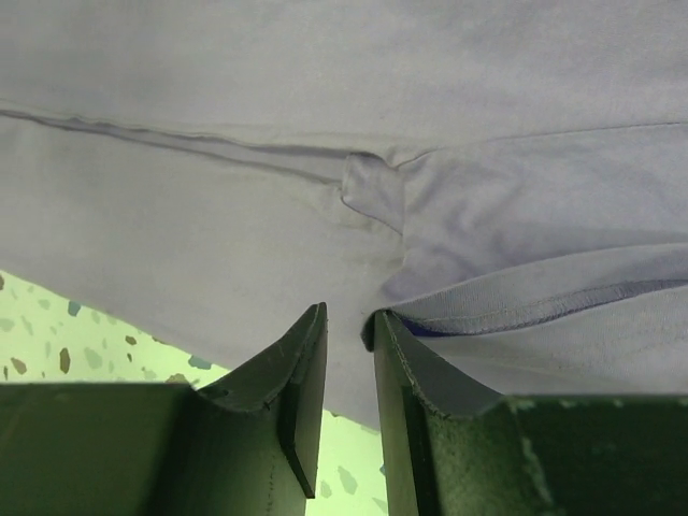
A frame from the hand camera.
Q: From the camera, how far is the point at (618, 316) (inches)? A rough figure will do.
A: I'd estimate 6in.
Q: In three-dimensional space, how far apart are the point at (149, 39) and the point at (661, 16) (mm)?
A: ~255mm
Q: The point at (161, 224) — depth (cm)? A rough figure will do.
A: I'd say 26cm.
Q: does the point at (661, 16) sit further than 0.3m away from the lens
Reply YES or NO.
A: NO
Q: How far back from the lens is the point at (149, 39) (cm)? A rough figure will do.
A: I'd say 25cm.
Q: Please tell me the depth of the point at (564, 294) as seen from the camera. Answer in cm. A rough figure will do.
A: Close to 16cm.
